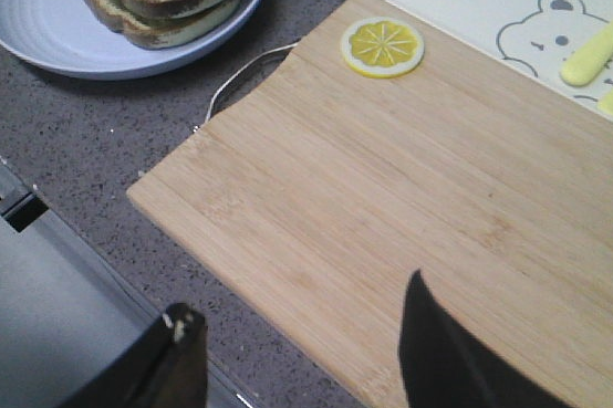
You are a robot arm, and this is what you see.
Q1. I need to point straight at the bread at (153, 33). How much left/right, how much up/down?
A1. left 4.1 inches; up 1.5 inches

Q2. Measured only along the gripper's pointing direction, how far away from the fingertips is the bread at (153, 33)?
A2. 12.2 inches

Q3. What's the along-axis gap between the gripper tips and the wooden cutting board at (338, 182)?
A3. 8.5 inches

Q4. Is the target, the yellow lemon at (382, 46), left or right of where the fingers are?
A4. right

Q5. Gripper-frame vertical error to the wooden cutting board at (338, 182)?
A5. down 1.7 inches

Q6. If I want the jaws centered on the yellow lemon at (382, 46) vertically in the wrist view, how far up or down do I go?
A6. up 1.2 inches

